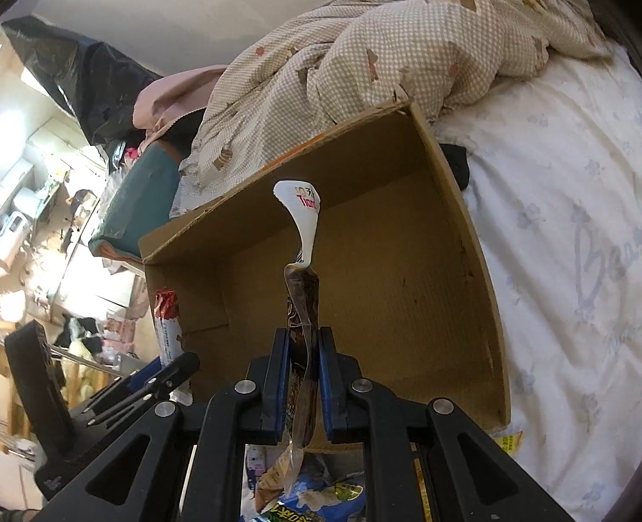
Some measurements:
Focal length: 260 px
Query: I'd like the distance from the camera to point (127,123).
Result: 66.7cm
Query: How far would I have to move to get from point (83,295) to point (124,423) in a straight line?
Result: 263.4cm
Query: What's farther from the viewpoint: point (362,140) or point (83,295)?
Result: point (83,295)
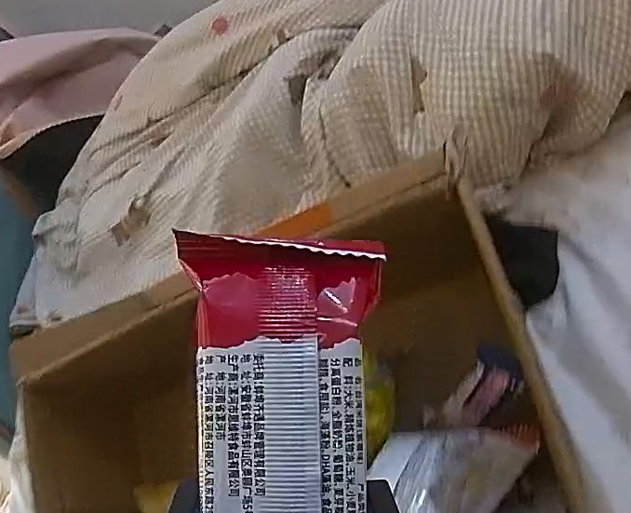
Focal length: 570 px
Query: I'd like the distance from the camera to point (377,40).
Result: 47.1cm
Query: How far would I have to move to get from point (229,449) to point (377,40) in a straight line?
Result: 43.7cm
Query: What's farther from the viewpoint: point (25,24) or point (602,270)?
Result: point (25,24)
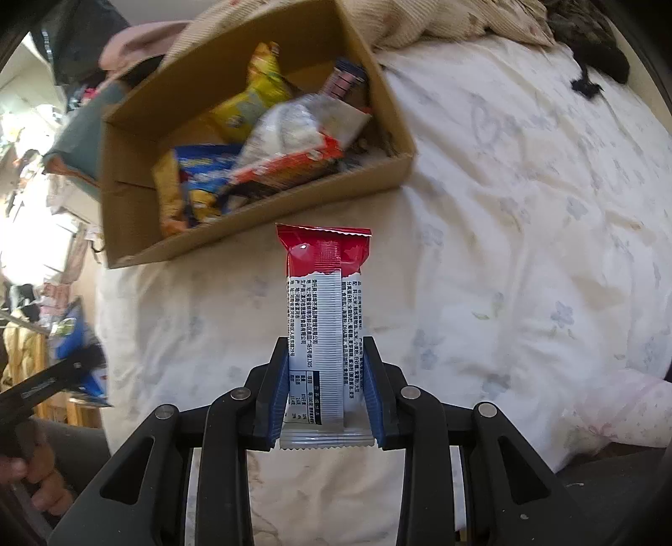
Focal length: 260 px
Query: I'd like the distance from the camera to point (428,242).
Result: 19.4cm
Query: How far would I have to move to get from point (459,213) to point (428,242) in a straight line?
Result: 3.9cm
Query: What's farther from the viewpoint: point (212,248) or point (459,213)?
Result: point (212,248)
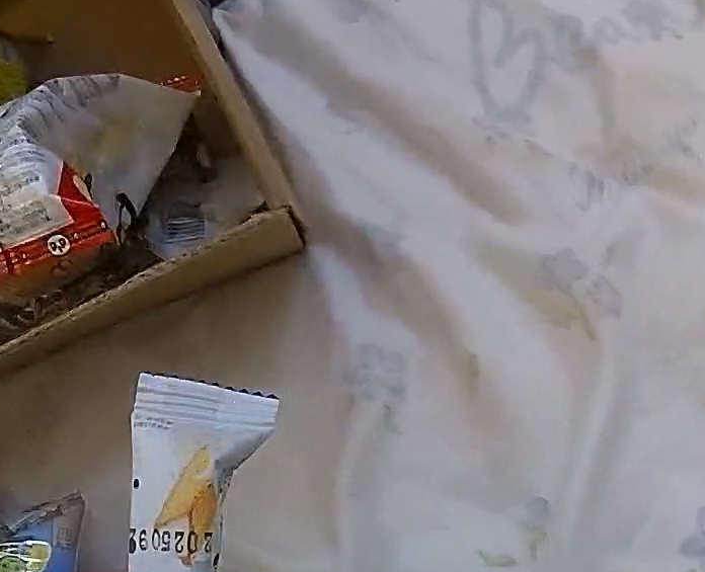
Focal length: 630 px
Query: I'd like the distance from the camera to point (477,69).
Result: 25.1cm
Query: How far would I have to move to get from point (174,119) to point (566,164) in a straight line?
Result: 14.3cm
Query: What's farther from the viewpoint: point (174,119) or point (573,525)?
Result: point (174,119)
